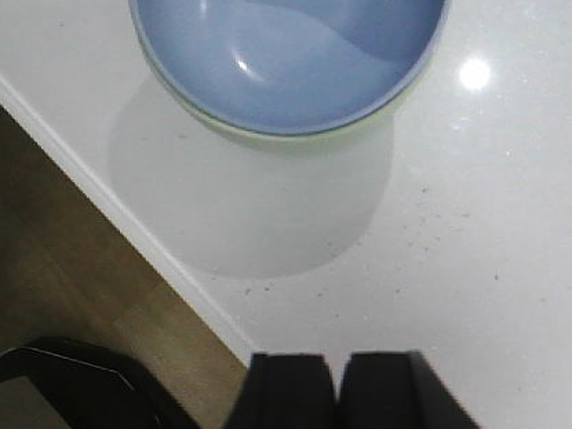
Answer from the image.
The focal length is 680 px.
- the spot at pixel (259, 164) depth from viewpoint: 34 cm
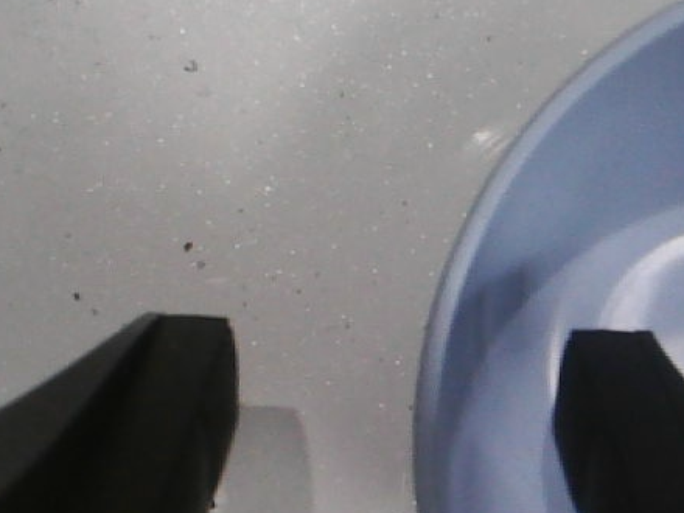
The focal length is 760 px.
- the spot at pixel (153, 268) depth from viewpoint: 16 cm
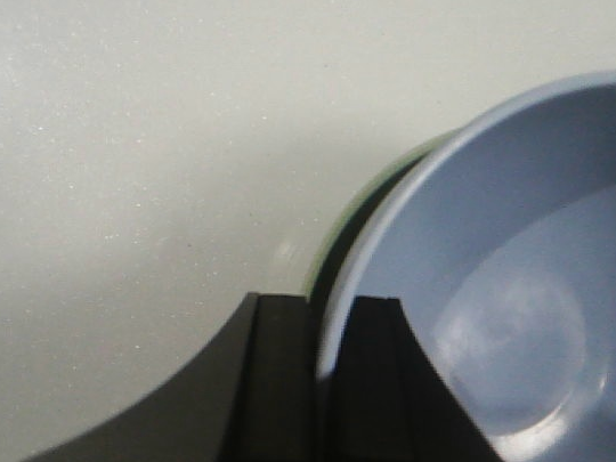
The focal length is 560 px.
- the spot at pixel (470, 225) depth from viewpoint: 15 cm
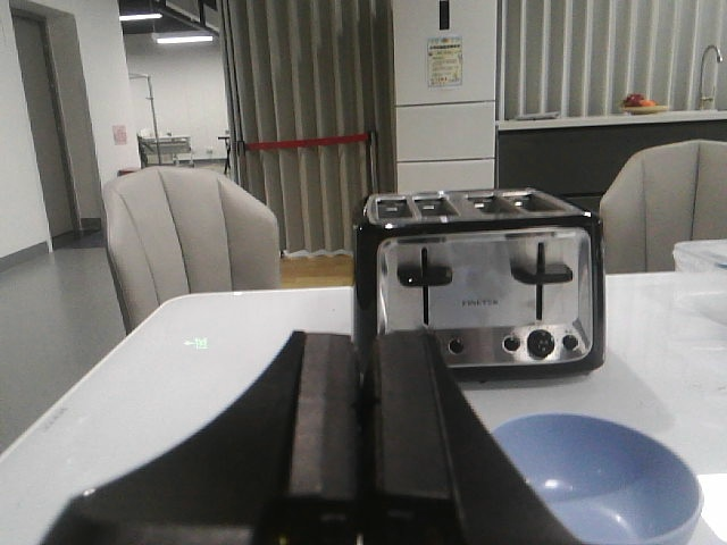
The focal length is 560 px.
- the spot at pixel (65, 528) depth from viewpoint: 6 cm
